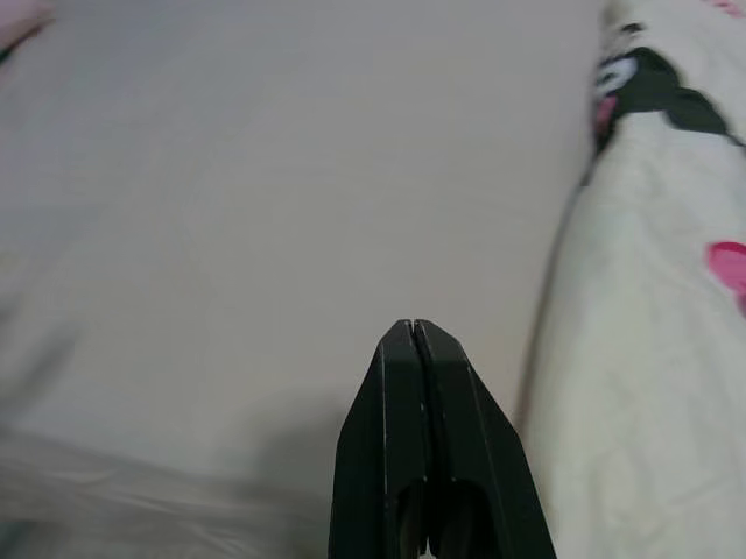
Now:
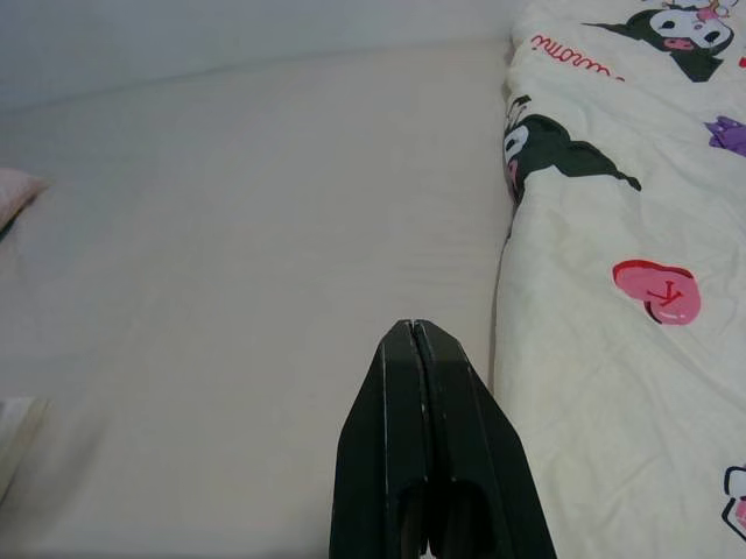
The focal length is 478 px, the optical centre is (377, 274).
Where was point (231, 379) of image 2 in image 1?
[232, 276]
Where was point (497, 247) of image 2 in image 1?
[565, 194]
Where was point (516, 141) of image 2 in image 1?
[618, 75]
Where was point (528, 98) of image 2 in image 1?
[640, 27]
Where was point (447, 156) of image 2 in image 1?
[524, 78]
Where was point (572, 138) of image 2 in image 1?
[685, 84]
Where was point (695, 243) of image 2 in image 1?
out of view
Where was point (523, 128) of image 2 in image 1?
[630, 61]
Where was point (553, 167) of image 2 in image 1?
[657, 112]
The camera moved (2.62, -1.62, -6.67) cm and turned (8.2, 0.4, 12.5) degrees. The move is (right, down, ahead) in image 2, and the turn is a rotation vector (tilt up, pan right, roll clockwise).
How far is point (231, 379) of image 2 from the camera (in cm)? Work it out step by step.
In image 1: (232, 276)
Lens distortion: small
Without the rotation = (232, 276) rotated by (-8.2, -0.4, -12.5) degrees = (238, 377)
Shift in x = 238 − 231 = 7 px, too small to triangulate
Estimated depth ≈ 44.5 cm
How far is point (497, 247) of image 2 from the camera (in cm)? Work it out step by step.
In image 1: (565, 194)
Lens distortion: small
Without the rotation = (565, 194) rotated by (-8.2, -0.4, -12.5) degrees = (544, 225)
Shift in x = 544 − 497 = 47 px
Pixels from centre = 544 − 377 = 167 px
Depth = (focal length × move right − pixels from centre × move ahead) ÷ shift = (478 × 2.62 − 167 × (-6.67)) ÷ 47 = (1252.36 − (-1113.89)) ÷ 47 = 2366.25 ÷ 47 = 50.3 cm
